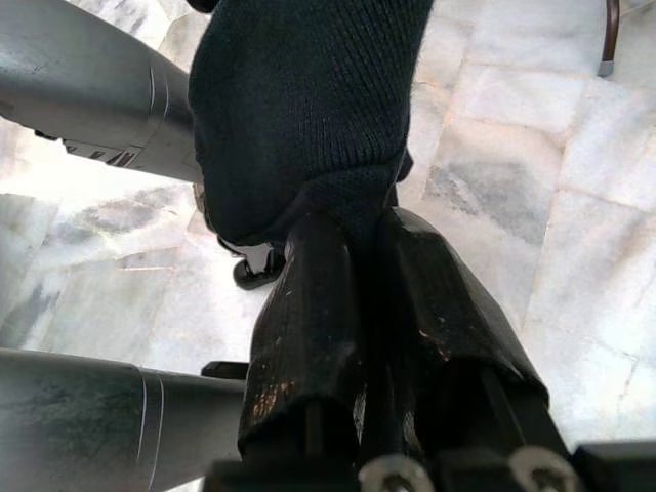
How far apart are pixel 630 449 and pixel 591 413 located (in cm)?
75.9

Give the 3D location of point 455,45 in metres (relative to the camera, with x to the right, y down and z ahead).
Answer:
(0.286, -0.444, 0.921)

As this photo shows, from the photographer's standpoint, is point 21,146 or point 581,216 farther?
point 21,146

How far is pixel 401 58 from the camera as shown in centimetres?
7.2

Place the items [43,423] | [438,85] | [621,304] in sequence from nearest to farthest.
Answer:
[43,423], [621,304], [438,85]

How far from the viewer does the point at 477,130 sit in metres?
0.849

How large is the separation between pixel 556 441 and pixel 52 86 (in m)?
0.279

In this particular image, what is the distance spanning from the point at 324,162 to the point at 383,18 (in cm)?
2.8

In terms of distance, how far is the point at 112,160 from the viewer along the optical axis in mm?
300

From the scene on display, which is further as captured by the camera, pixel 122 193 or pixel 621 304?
pixel 122 193

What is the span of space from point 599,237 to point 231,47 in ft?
2.737

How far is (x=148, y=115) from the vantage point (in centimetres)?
28.1

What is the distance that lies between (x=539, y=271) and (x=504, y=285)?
0.225 ft

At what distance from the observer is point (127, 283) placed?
0.866m

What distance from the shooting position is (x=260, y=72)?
0.095 m

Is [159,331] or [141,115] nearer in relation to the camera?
[141,115]

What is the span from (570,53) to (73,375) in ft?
3.400

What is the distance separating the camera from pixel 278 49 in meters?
0.087

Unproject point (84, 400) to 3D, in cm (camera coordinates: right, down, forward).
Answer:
(-13.2, 8.5, 22.1)

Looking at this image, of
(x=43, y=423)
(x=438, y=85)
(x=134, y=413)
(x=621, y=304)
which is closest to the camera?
(x=43, y=423)

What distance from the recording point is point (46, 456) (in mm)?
200

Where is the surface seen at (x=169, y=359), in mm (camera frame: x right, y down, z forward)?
(-310, 227, 800)

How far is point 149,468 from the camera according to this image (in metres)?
0.248
